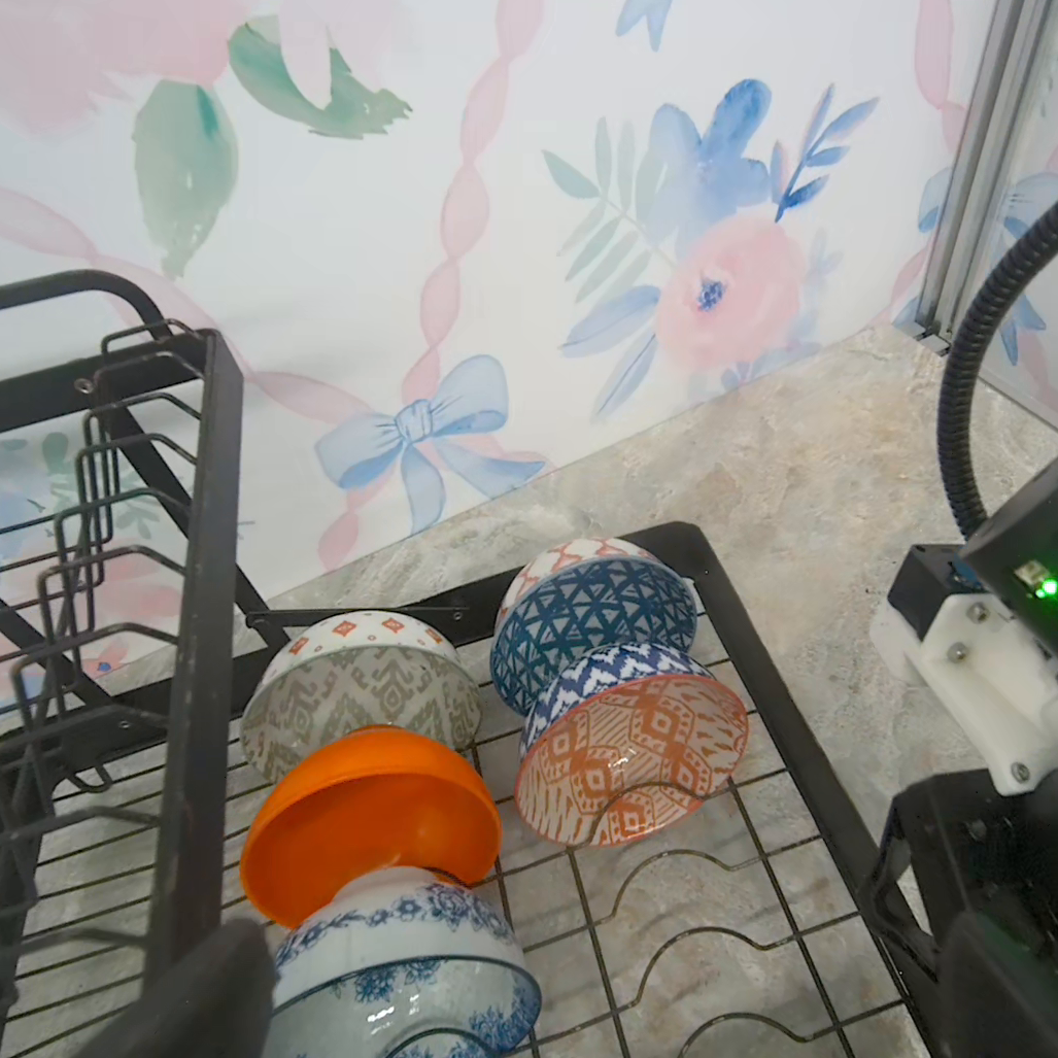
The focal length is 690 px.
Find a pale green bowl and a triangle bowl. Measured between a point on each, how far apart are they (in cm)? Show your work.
Pale green bowl: at (362, 692), depth ≈ 32.1 cm
Triangle bowl: at (593, 610), depth ≈ 32.3 cm
Gap in the image plane ≈ 11.3 cm
Depth gap = 32.3 - 32.1 = 0.2 cm
Straight-line distance = √(gap in the image plane² + depth gap²) = √(11.3² + 0.2²) = 11.3 cm
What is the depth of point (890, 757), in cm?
39.5
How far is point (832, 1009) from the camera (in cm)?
32.1
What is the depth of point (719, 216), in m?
0.52
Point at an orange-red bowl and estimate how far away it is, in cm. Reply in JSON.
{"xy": [629, 759], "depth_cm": 30.9}
